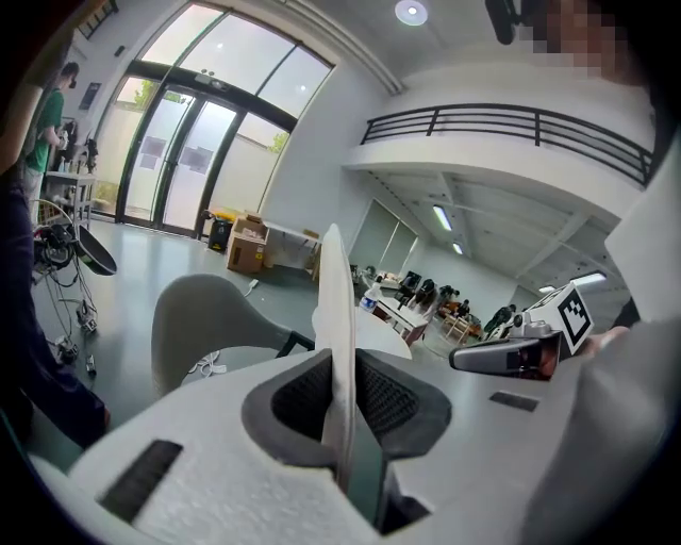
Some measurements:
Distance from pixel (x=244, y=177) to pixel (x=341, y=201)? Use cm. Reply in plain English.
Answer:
The distance separating pixel (x=341, y=201) and pixel (x=244, y=177) is roughly 199 centimetres.
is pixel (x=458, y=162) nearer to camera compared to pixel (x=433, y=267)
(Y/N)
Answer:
Y
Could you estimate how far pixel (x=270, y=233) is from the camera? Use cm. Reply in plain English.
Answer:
Pixel (x=270, y=233) appears at a camera distance of 247 centimetres.
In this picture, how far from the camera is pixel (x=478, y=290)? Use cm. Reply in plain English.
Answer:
The range from the camera to pixel (x=478, y=290) is 439 centimetres.
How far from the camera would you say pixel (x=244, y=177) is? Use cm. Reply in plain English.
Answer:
From the lens, pixel (x=244, y=177) is about 236 centimetres away.
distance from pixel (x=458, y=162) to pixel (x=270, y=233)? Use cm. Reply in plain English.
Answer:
The segment joining pixel (x=458, y=162) and pixel (x=270, y=233) has a length of 278 centimetres.
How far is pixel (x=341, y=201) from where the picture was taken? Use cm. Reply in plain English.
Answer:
The depth of pixel (x=341, y=201) is 336 centimetres.
